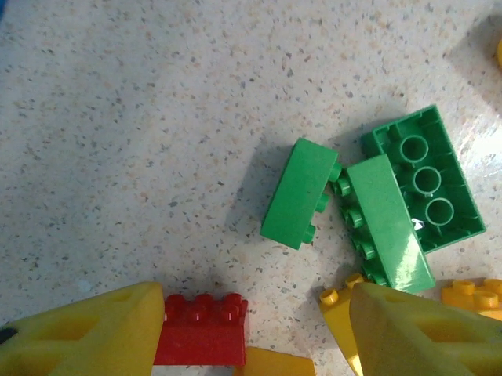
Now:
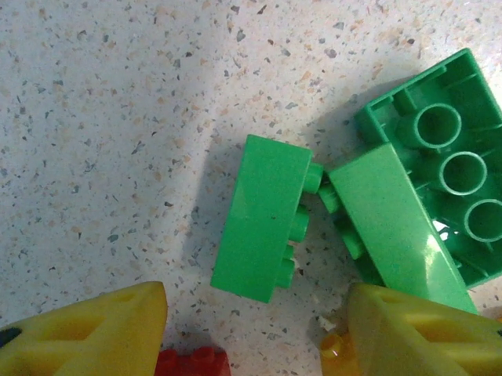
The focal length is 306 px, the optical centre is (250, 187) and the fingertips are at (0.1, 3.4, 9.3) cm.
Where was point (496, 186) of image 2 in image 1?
[446, 192]
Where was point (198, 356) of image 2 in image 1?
[226, 302]
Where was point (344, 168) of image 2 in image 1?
[357, 167]
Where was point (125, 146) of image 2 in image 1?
[195, 137]
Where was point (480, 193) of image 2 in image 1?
[436, 193]
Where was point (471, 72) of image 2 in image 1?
[436, 119]
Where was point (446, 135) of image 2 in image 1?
[418, 155]
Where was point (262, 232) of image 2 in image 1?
[299, 202]
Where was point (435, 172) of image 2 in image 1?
[410, 178]
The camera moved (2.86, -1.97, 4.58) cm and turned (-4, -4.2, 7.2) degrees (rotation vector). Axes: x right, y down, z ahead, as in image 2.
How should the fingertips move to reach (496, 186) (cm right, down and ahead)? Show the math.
Same point in image 1: (446, 192)
Lens distortion: small
With the camera's turn undone = (446, 192) rotated by (4, 4.2, -7.2) degrees = (478, 143)
Parallax in y = 143 − 186 = -43 px
Pixels from centre = 143 − 187 = -44 px
Depth = (focal length × move down − pixels from centre × move ahead) ÷ parallax = (306 × (-1.97) − (-44) × 4.58) ÷ (-43) = (-602.82 − (-201.52)) ÷ (-43) = -401.3 ÷ (-43) = 9.3 cm
Right of the camera = (x − centre x) × depth ÷ focal length = (496 − 250) × 9.3 ÷ 306 = 7.5 cm
Down from the camera = (y − centre y) × depth ÷ focal length = (186 − 187) × 9.3 ÷ 306 = 0.0 cm
Offset = (right, down, depth) − fingertips = (7.5, 0.0, 9.3) − (0.1, 3.4, 9.3) = (7.4, -3.4, 0.0) cm
Would closing now pinch that exact spot? no
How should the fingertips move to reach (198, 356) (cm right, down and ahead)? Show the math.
Same point in image 1: (226, 302)
Lens distortion: small
With the camera's turn undone = (226, 302) rotated by (4, 4.2, -7.2) degrees = (262, 279)
Parallax in y = 279 − 356 = -77 px
Pixels from centre = 279 − 187 = 92 px
Depth = (focal length × move down − pixels from centre × move ahead) ÷ parallax = (306 × (-1.97) − 92 × 4.58) ÷ (-77) = (-602.82 − 421.36) ÷ (-77) = -1024.18 ÷ (-77) = 13.3 cm
Right of the camera = (x − centre x) × depth ÷ focal length = (198 − 250) × 13.3 ÷ 306 = -2.3 cm
Down from the camera = (y − centre y) × depth ÷ focal length = (356 − 187) × 13.3 ÷ 306 = 7.3 cm
Offset = (right, down, depth) − fingertips = (-2.3, 7.3, 13.3) − (0.1, 3.4, 9.3) = (-2.4, 3.9, 4.0) cm
Would closing now pinch that exact spot? no
